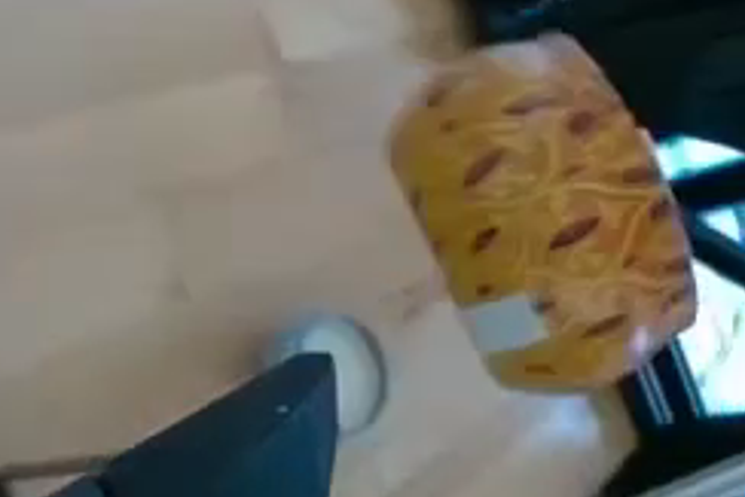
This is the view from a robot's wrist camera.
Side to side, the width of the round orange-patterned candle jar at pixel [541, 218] is about 3.8 centimeters.
Tip to tip, the round orange-patterned candle jar at pixel [541, 218] measures about 5.8 centimeters.
The estimated depth of the round orange-patterned candle jar at pixel [541, 218] from the camera is 15.0 centimeters.
